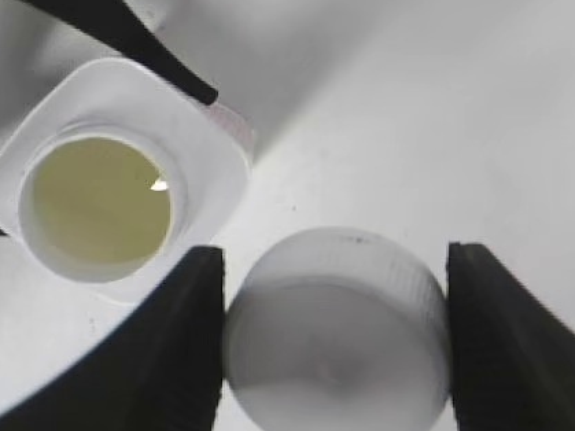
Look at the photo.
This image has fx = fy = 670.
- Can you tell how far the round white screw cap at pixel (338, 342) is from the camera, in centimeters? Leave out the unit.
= 10.9
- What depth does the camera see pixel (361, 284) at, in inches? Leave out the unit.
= 4.2
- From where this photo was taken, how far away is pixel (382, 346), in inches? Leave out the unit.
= 4.3
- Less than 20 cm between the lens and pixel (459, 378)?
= Yes
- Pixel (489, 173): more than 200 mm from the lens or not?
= Yes
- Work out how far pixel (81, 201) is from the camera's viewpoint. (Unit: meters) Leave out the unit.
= 0.155
